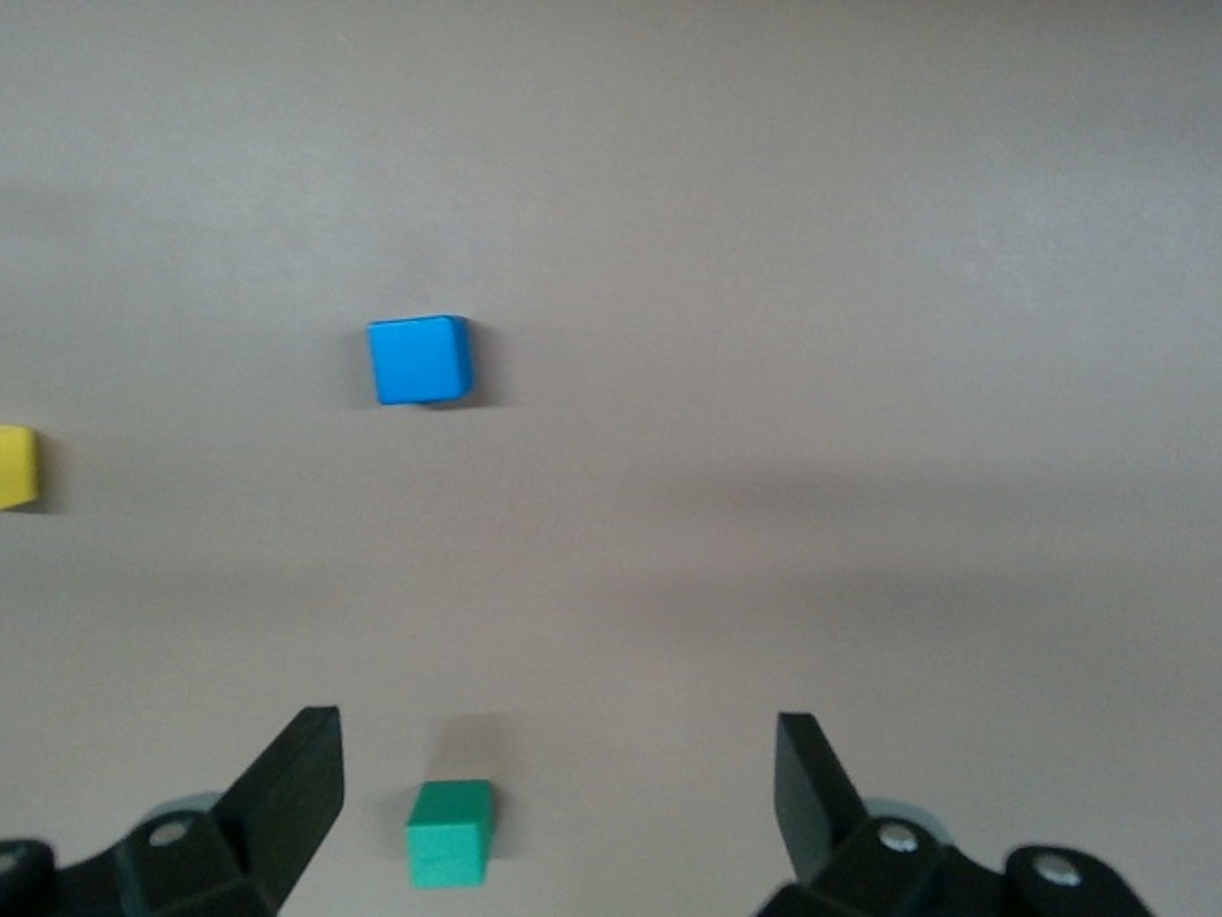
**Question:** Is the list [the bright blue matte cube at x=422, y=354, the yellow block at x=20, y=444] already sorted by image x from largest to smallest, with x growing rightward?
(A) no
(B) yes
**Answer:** B

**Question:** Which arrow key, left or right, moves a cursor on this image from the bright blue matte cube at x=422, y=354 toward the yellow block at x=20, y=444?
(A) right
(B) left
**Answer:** B

